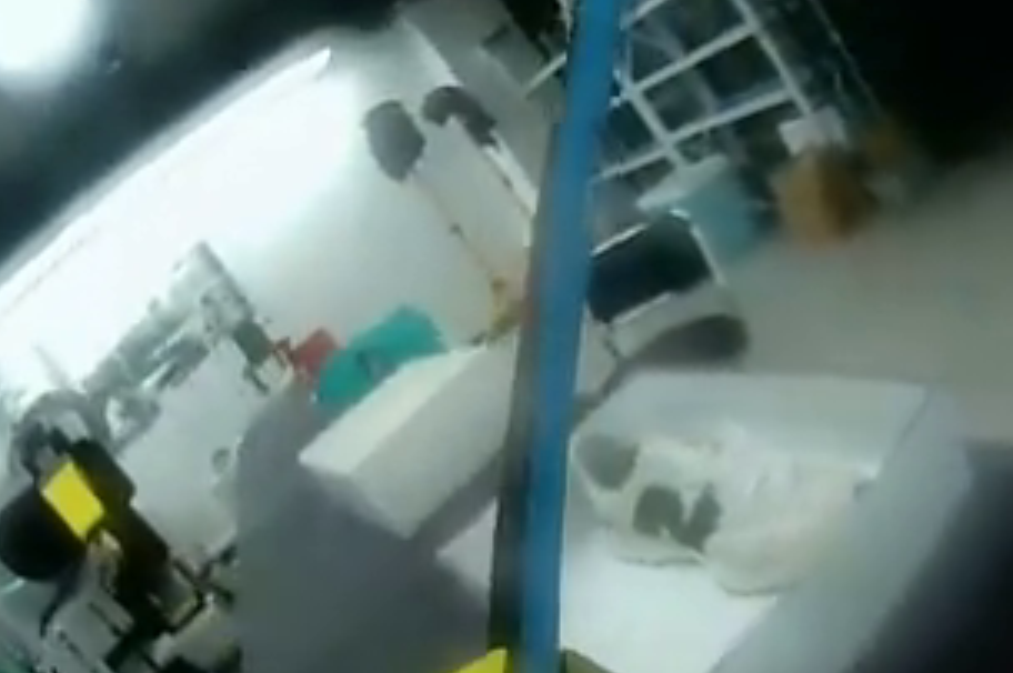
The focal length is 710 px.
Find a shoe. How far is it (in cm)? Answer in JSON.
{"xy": [748, 508], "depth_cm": 50.0}
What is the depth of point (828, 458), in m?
0.494
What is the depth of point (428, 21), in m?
4.488
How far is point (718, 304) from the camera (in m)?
1.581
